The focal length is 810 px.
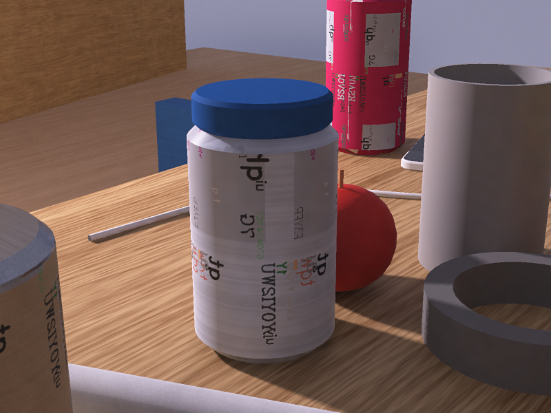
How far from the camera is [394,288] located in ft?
1.476

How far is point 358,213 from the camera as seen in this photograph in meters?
0.419

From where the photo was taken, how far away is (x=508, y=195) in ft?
1.426

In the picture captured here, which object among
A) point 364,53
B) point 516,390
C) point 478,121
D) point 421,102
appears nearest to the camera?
point 516,390

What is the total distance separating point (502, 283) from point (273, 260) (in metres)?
0.144

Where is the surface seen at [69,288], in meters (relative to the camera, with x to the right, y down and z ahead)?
(-0.114, 0.046, 0.451)

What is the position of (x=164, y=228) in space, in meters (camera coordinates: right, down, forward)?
(-0.074, 0.014, 0.541)

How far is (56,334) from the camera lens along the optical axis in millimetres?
229

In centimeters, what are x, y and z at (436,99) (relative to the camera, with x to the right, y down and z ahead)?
(8.8, -5.8, 44.1)

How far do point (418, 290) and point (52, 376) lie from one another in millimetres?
261

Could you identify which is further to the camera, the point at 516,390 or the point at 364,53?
the point at 364,53

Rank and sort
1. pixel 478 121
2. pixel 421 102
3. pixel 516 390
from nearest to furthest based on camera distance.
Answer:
pixel 516 390 < pixel 478 121 < pixel 421 102

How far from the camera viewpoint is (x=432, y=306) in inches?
14.84

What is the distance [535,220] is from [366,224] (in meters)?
0.101

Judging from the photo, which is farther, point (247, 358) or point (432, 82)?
point (432, 82)

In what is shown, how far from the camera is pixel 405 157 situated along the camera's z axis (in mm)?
670

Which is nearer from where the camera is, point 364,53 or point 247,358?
point 247,358

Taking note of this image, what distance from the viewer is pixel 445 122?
0.437m

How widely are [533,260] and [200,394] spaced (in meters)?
0.208

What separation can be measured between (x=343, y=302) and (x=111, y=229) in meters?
0.175

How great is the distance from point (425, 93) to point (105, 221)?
525 millimetres

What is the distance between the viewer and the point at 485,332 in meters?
0.350

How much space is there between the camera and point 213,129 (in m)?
0.341
